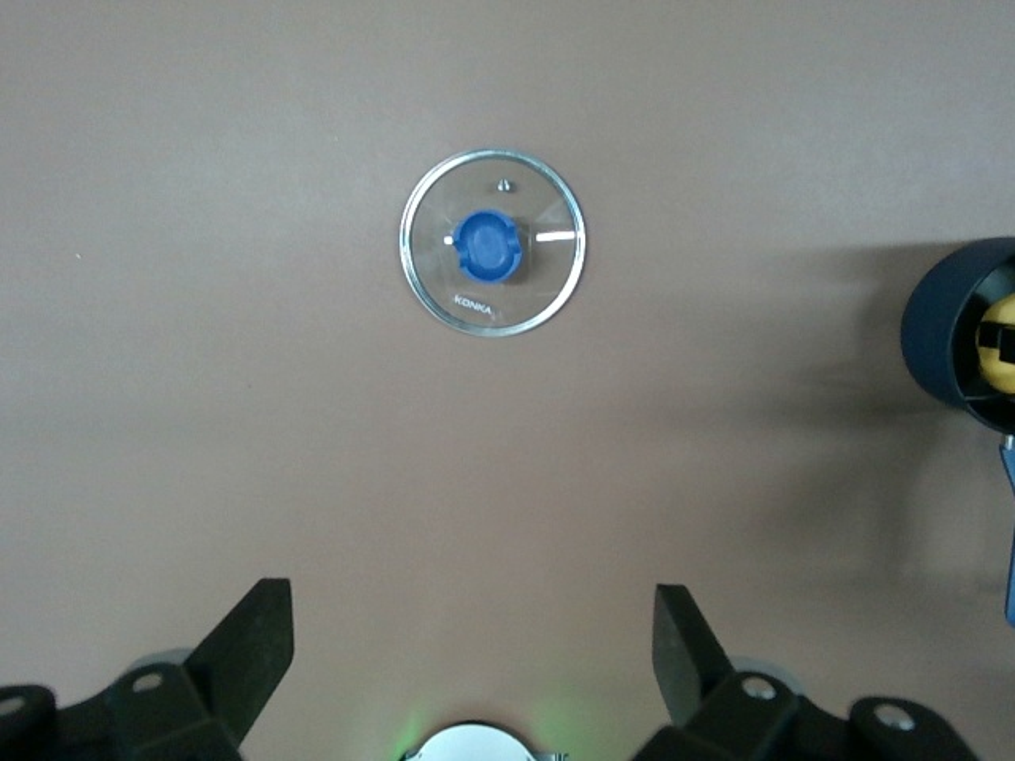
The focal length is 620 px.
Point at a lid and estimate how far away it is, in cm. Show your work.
Position in the image: (494, 243)
Opposite edges: (492, 149), (492, 335)
Size in pixels = 335 − 149 = 186 px
Physical size ≈ 17.0 cm
Distance from the camera = focal length × physical size / size in pixels = 620 × 17.0 / 186 = 56.7 cm
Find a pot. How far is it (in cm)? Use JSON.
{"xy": [952, 327], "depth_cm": 49.6}
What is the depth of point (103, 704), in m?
0.10
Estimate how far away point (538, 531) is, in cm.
64.5
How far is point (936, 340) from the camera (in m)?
0.52
